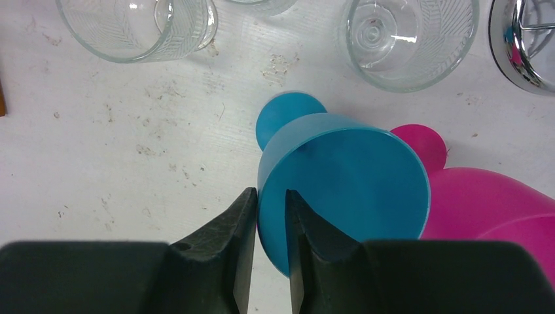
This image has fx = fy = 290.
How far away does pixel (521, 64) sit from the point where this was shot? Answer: ~24.1 centimeters.
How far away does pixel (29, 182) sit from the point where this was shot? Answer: ~33.6 centimeters.
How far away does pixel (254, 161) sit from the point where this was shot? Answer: ~30.5 centimeters.
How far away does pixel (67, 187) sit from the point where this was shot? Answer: ~33.5 centimeters.
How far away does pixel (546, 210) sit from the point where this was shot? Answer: ~12.8 centimeters.
